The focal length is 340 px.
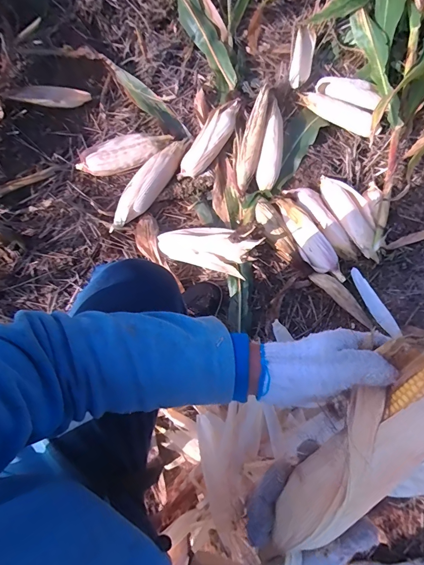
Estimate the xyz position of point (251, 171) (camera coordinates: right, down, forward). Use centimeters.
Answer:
(10.5, -29.0, 86.5)

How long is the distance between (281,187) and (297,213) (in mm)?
127

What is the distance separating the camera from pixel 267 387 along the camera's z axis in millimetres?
315

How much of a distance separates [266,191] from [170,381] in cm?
68.2

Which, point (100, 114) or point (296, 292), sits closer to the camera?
point (296, 292)

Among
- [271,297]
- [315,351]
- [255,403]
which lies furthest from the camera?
[271,297]

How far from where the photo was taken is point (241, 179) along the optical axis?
86.7 cm

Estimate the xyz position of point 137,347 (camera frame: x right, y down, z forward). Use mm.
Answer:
(-67, 58, 312)

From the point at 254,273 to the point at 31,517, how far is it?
27.00 inches

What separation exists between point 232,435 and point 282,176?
0.657 meters

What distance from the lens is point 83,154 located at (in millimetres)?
916

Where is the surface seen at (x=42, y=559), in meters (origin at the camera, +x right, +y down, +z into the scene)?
(-0.102, 0.167, 0.217)

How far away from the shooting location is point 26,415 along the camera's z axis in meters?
0.253

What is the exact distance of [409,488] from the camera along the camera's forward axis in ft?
2.282

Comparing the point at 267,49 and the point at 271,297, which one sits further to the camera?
the point at 267,49

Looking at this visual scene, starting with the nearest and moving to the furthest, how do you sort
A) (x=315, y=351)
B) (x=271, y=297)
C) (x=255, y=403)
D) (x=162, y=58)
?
(x=315, y=351)
(x=255, y=403)
(x=271, y=297)
(x=162, y=58)

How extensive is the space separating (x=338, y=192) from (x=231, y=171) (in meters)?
0.290

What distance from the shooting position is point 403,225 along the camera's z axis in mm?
857

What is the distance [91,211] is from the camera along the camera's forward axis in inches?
35.31

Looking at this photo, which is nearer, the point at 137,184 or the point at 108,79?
the point at 137,184

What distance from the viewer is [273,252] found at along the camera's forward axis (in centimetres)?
87.7

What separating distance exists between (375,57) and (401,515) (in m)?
1.133

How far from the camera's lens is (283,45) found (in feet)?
3.173
